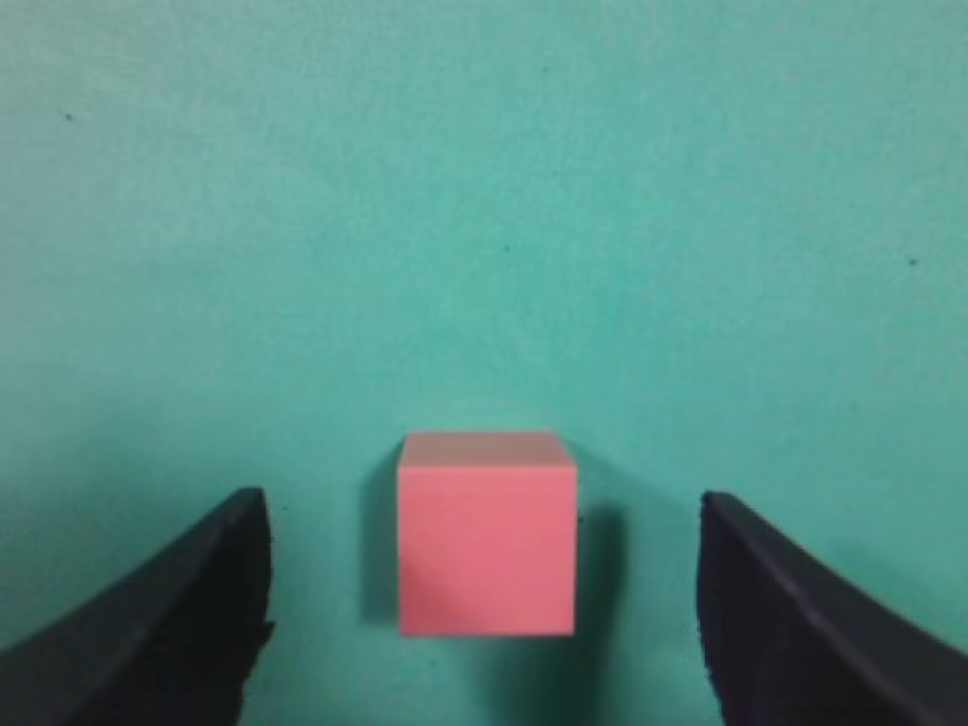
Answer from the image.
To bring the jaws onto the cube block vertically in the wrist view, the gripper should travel 0.8 inches down.
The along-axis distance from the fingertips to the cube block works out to 0.5 inches.
